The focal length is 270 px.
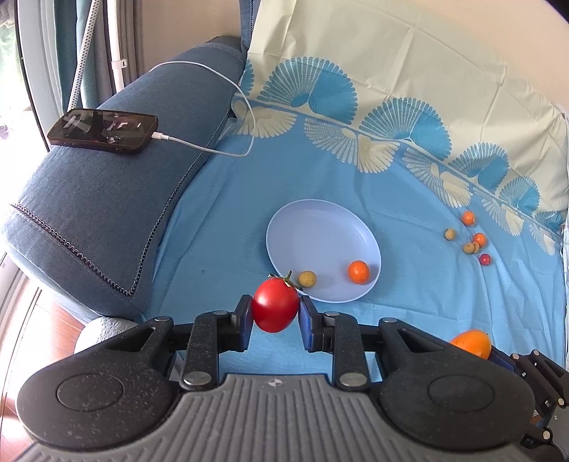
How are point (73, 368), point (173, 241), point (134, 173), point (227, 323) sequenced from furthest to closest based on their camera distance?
point (173, 241)
point (134, 173)
point (227, 323)
point (73, 368)

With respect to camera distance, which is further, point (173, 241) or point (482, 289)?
point (482, 289)

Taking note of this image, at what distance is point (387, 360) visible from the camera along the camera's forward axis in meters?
0.07

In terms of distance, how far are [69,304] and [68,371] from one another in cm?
27.5

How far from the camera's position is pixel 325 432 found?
0.139 feet

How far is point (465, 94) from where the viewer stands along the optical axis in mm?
512

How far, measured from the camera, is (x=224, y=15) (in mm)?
609

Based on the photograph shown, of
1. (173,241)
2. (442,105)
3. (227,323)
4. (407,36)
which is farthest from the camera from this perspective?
(442,105)

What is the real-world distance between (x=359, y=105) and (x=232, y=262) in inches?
20.50

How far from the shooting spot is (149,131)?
0.940ft

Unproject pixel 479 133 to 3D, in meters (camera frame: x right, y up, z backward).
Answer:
(0.581, 0.301, -0.554)

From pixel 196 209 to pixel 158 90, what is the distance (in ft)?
0.72

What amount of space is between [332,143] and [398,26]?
374mm

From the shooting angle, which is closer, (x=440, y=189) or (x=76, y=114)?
(x=76, y=114)

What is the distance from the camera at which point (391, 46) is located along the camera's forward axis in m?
0.49

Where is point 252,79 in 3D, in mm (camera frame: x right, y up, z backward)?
(-64, 395, -571)

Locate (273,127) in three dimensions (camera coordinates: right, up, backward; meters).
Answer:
(-0.011, 0.269, -0.606)

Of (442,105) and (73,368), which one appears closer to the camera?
(73,368)

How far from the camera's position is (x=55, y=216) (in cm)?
20.1

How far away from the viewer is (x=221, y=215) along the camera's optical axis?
1.413 feet

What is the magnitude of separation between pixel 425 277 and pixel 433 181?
1.044 ft

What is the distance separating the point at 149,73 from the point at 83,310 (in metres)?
0.44

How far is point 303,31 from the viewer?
19.50 inches
